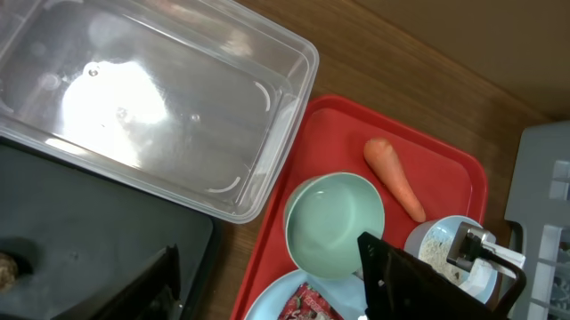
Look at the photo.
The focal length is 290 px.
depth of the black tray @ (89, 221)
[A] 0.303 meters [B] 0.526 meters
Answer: A
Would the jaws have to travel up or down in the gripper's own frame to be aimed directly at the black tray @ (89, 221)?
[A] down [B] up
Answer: A
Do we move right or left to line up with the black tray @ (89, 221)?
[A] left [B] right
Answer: A
